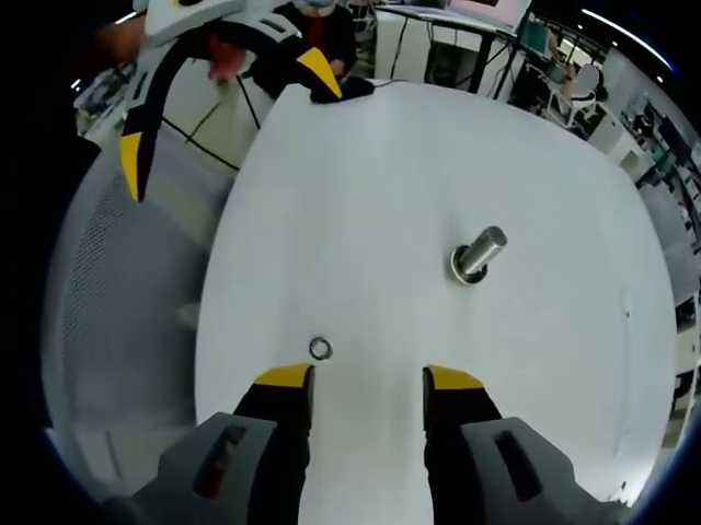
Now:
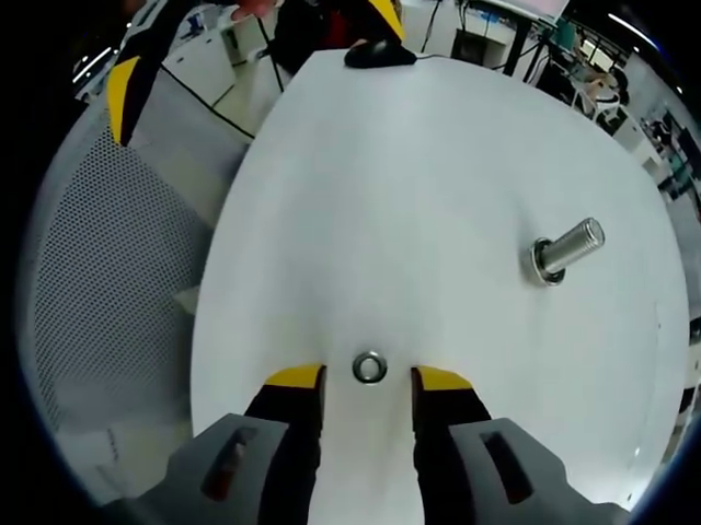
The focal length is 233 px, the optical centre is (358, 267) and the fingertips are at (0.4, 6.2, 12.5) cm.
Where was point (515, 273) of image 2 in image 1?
[440, 276]
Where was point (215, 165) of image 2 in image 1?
[204, 196]
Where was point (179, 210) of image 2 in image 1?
[177, 237]
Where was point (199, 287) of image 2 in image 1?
[200, 305]
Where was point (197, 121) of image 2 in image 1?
[188, 162]
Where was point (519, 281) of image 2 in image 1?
[444, 282]
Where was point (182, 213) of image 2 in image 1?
[180, 240]
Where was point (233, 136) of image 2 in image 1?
[220, 172]
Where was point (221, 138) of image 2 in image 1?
[210, 174]
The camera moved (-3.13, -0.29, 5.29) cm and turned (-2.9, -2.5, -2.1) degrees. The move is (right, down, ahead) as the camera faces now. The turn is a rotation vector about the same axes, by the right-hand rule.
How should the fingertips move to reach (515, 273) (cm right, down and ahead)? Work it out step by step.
Same point in image 1: (440, 276)
Lens distortion: too large to triangulate
Depth ≈ 13.6 cm
Right of the camera ≈ 11.0 cm
Down from the camera ≈ 0.5 cm
From the fingertips = (right, down, depth) - fingertips = (11.0, 0.5, 13.6) - (0.4, 6.2, 12.5) = (10.6, -5.7, 1.1) cm
Would the fingertips close on that exact spot? no
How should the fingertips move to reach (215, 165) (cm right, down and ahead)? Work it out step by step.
Same point in image 1: (204, 196)
Lens distortion: too large to triangulate
Depth ≈ 16.8 cm
Right of the camera ≈ -13.1 cm
Down from the camera ≈ -9.3 cm
From the fingertips = (right, down, depth) - fingertips = (-13.1, -9.3, 16.8) - (0.4, 6.2, 12.5) = (-13.5, -15.5, 4.3) cm
Would the fingertips close on that exact spot? no
